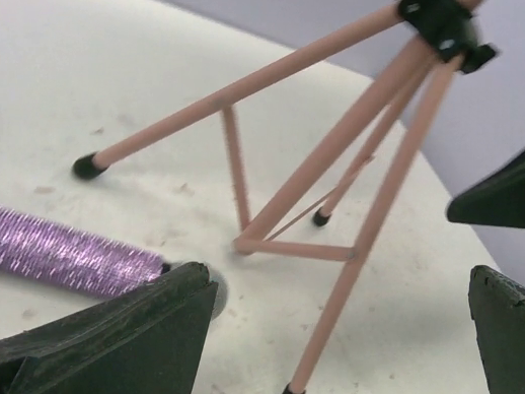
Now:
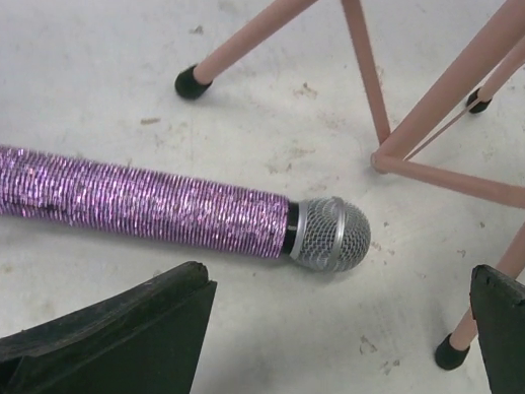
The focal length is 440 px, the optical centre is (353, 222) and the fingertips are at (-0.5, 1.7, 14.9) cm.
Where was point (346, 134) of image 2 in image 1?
[214, 226]
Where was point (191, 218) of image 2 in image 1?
[74, 264]
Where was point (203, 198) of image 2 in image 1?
[89, 248]
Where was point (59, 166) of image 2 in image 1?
out of view
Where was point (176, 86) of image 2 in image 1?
[74, 167]
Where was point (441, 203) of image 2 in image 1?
[288, 288]
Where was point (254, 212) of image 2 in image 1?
[133, 265]
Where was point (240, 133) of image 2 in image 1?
[124, 211]
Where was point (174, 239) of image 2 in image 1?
[53, 280]
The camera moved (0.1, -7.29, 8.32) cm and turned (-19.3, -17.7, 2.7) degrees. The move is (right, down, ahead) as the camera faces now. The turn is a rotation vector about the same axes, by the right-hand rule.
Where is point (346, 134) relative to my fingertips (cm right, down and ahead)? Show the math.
Match in image 1: (214, 226)
Lens distortion: small
Corrected for the turn = (214, 226) rotated by (19.3, 17.7, -2.7) degrees = (349, 78)
Disparity in y = 78 - 134 = -56 px
Pixels from centre = 78 - 222 = -144 px
Depth = (focal length * move down - pixels from centre * move ahead) / disparity = (440 * (-7.29) - (-144) * 8.32) / (-56) = (-3207.6 - (-1198.08)) / (-56) = -2009.52 / (-56) = 35.9 cm
Right of the camera = (x - centre x) * depth / focal length = (346 - 353) * 35.9 / 440 = -0.6 cm
Down from the camera = (y - centre y) * depth / focal length = (134 - 222) * 35.9 / 440 = -7.2 cm
From the fingertips = (right, down, depth) - fingertips = (-0.6, -7.2, 35.9) - (-0.5, 1.7, 14.9) = (-0.1, -8.9, 21.0) cm
Is that point where the fingertips would close? no
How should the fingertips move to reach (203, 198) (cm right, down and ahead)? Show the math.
Match in image 1: (89, 248)
Lens distortion: small
Corrected for the turn = (89, 248) rotated by (19.3, 17.7, -2.7) degrees = (243, 110)
Disparity in y = 110 - 198 = -88 px
Pixels from centre = 110 - 222 = -112 px
Depth = (focal length * move down - pixels from centre * move ahead) / disparity = (440 * (-7.29) - (-112) * 8.32) / (-88) = (-3207.6 - (-931.84)) / (-88) = -2275.76 / (-88) = 25.9 cm
Right of the camera = (x - centre x) * depth / focal length = (203 - 353) * 25.9 / 440 = -8.8 cm
Down from the camera = (y - centre y) * depth / focal length = (198 - 222) * 25.9 / 440 = -1.4 cm
From the fingertips = (right, down, depth) - fingertips = (-8.8, -1.4, 25.9) - (-0.5, 1.7, 14.9) = (-8.3, -3.1, 11.0) cm
Is that point where the fingertips would close? no
